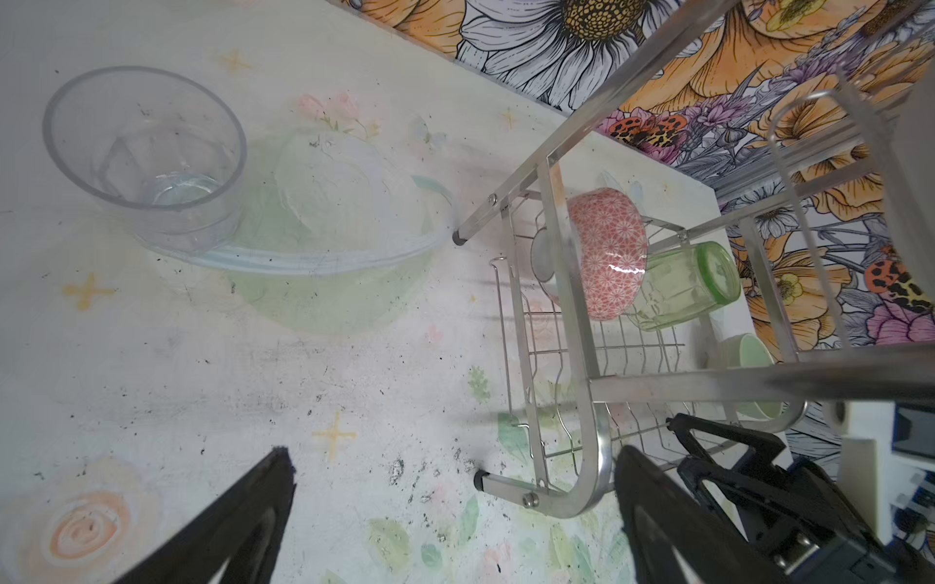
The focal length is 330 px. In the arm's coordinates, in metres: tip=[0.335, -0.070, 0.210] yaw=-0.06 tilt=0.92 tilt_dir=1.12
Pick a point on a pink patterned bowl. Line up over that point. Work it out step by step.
Pink patterned bowl: at (605, 215)
Going straight down, the gripper lands at: (338, 436)
Gap right in the picture: about 0.167 m
Gap up in the picture: about 0.154 m
Picture right, in the arm's axes = (cos(yaw), sin(yaw)) = (cos(-0.06), sin(-0.06)) = (0.998, -0.060)
Picture up, in the arm's axes = (-sin(yaw), cos(yaw)) = (0.060, 0.998)
Move = gap right * picture right + gap up * picture up = 0.167 * (0.998, -0.060) + 0.154 * (0.060, 0.998) = (0.176, 0.144) m
Goal = tip + move = (0.335, -0.070) + (0.176, 0.144) = (0.511, 0.074) m
Length of the move = sqrt(0.176^2 + 0.144^2) = 0.227 m
Already lined up (within 0.02 m)? 0.227 >= 0.02, so no
